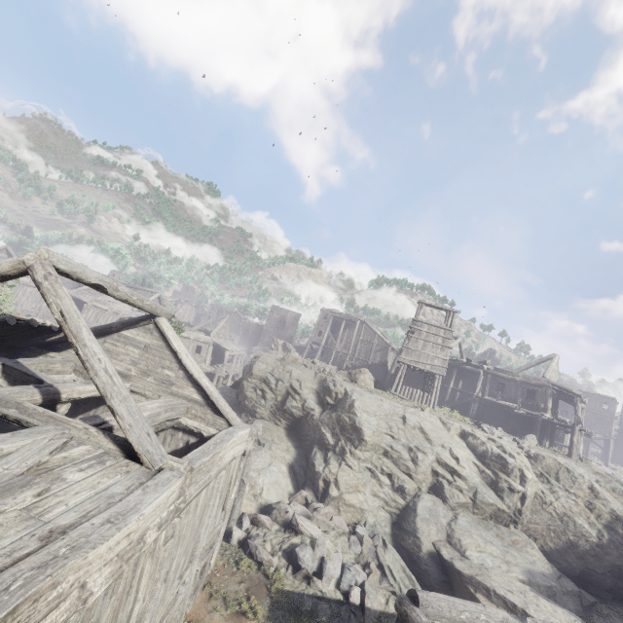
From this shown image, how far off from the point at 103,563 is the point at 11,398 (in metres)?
4.77

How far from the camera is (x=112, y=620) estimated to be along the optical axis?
452 cm

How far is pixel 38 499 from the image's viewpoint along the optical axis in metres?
4.16

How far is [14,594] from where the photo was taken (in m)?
2.78

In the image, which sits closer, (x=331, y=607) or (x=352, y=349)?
(x=331, y=607)

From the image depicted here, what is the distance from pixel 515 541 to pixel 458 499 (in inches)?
137

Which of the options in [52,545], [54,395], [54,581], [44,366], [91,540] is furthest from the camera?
[44,366]

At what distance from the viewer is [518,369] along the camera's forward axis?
3094cm

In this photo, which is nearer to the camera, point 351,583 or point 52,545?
point 52,545

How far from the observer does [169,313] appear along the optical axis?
11.7 meters

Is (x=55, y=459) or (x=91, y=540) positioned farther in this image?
(x=55, y=459)

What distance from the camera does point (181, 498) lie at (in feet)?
19.3

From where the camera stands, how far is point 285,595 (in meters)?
10.3

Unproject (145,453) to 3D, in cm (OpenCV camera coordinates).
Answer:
(-311, 266, 584)

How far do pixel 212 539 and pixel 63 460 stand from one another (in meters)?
6.12

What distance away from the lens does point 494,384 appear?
29.6 meters

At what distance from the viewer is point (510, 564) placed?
1334 centimetres

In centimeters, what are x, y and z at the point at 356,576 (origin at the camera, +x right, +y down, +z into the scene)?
(164, 960, 1127)

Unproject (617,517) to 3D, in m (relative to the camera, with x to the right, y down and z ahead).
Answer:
(16.22, 10.91, 16.50)

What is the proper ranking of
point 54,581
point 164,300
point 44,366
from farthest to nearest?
point 164,300
point 44,366
point 54,581

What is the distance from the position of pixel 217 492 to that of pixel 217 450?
1.58 metres

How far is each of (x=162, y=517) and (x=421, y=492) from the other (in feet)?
48.5

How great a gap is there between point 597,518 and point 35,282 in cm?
2611
